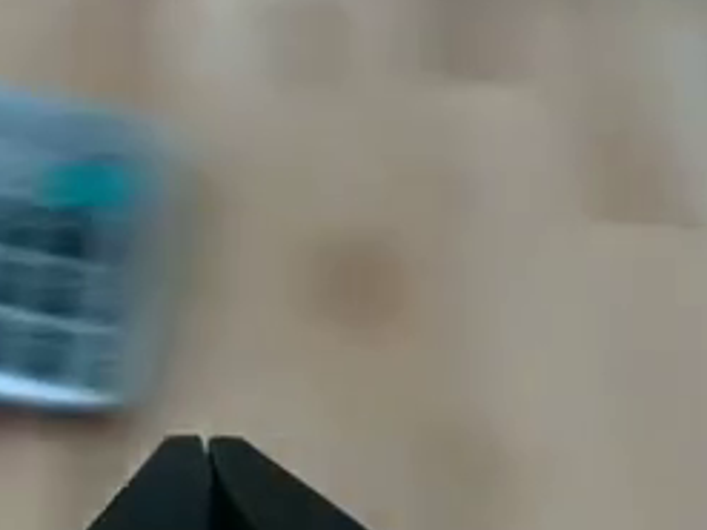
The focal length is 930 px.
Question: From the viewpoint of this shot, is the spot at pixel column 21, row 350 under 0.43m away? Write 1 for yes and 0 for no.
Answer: 1

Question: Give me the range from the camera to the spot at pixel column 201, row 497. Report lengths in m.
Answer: around 0.084m

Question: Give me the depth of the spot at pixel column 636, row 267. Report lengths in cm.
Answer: around 34.6cm

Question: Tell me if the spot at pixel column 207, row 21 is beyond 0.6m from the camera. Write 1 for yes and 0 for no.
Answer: 0

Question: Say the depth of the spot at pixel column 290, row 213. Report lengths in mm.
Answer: around 334mm

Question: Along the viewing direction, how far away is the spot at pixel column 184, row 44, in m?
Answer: around 0.375m

